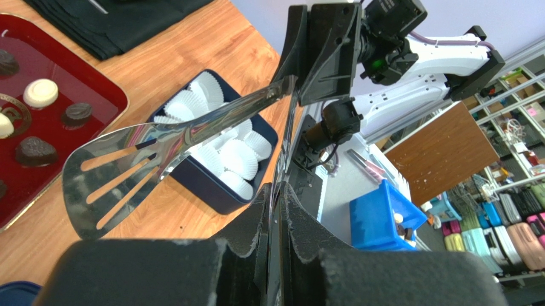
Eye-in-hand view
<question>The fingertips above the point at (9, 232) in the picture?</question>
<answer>yes</answer>
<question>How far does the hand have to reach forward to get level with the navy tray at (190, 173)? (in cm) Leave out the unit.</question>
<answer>14.4</answer>
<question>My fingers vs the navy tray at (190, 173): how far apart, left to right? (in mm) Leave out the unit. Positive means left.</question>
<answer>120</answer>
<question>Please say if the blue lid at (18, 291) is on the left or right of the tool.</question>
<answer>left</answer>
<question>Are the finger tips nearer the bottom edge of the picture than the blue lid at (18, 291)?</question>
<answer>no</answer>
